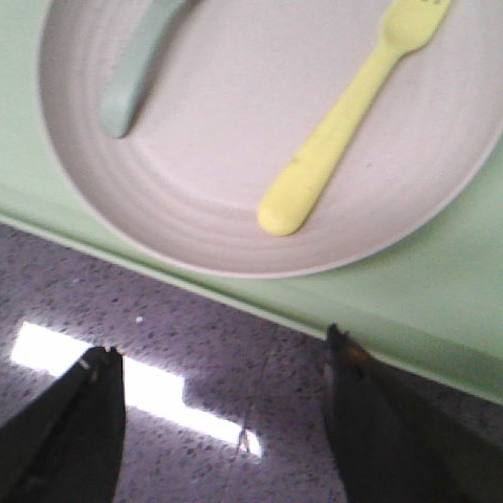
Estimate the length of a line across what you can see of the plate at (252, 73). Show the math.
True span ≈ 19.9 cm
Edges: (49, 138), (498, 138)
Apparent span = 498 - 49 = 449 px
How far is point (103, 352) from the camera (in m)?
0.108
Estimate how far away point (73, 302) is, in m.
0.261
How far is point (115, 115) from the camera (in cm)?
26.5
